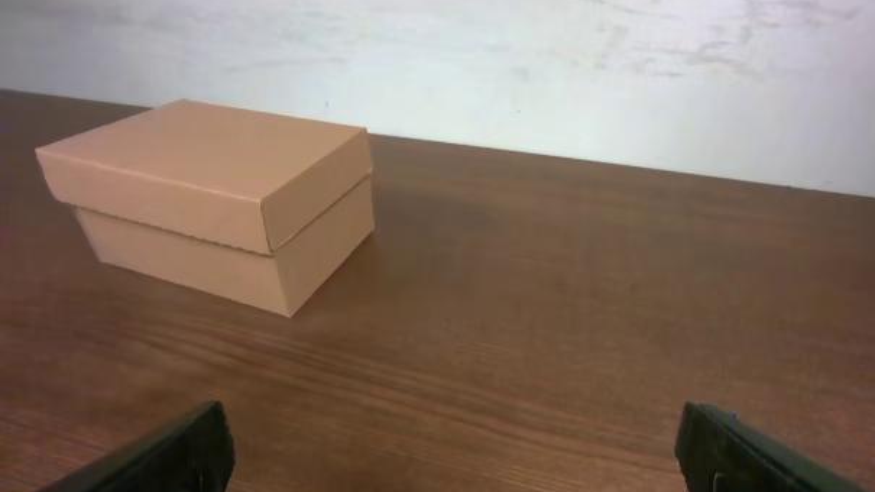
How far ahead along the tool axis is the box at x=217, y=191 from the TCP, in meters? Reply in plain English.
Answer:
About 0.212m along the axis.
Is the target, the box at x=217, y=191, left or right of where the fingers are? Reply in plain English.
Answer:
I'm going with left.
